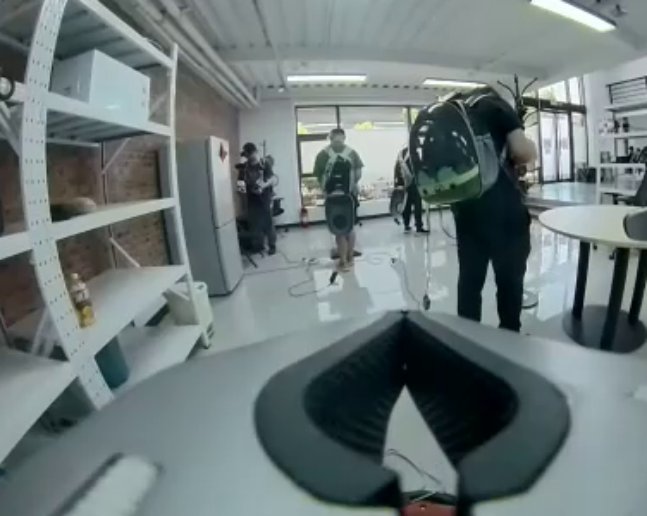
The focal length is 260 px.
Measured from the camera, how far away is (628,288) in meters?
1.222

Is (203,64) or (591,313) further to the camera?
(203,64)

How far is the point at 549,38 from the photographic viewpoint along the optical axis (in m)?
1.754

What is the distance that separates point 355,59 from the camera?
2.924 meters

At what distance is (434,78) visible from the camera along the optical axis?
3321 millimetres

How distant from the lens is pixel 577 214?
105.6 cm

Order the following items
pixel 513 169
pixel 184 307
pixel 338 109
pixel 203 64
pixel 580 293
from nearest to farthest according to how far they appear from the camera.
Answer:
pixel 513 169 < pixel 580 293 < pixel 184 307 < pixel 203 64 < pixel 338 109

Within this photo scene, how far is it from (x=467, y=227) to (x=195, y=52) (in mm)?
3123

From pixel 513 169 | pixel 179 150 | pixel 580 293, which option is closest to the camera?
pixel 513 169

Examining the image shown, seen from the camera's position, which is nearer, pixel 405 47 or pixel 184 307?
pixel 184 307

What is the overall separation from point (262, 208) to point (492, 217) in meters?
3.301

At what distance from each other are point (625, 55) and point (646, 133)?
57.56 inches

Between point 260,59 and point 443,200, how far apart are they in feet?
11.323

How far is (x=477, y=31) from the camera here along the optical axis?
2.058 metres

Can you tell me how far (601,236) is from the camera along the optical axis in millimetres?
731

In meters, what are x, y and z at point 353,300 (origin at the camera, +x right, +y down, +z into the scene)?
(0.250, 0.367, 2.299)

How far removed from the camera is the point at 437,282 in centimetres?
226.7

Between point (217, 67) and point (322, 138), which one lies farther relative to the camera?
point (322, 138)

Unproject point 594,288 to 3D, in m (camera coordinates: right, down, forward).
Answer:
(2.139, 0.402, 1.437)

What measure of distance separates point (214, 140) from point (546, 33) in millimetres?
4208

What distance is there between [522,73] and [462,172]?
4.367m

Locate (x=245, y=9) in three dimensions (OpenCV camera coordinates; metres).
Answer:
(-1.040, -2.487, 2.049)

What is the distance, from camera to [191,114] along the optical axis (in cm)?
297.9
